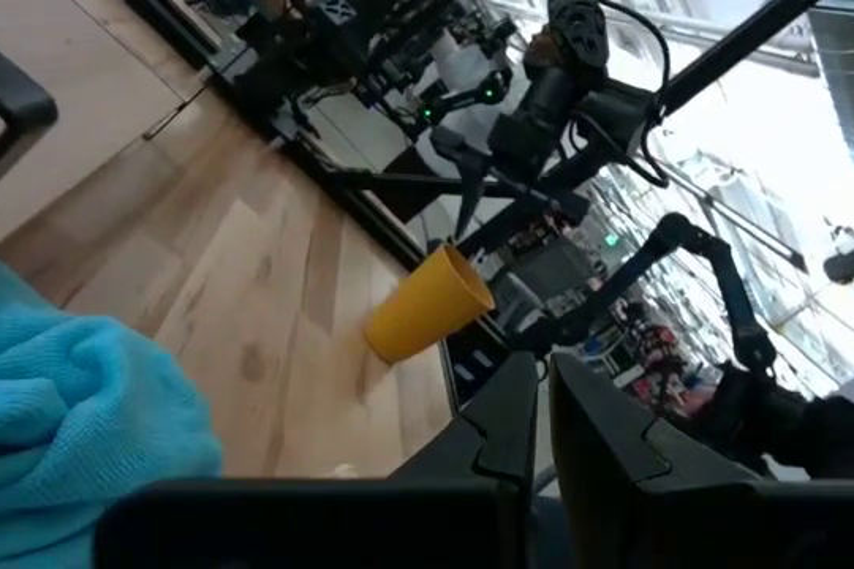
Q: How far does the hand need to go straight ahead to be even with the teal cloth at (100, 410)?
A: Roughly 2.6 in
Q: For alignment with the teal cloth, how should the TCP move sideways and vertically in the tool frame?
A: Left: 6.4 in; down: 2.1 in
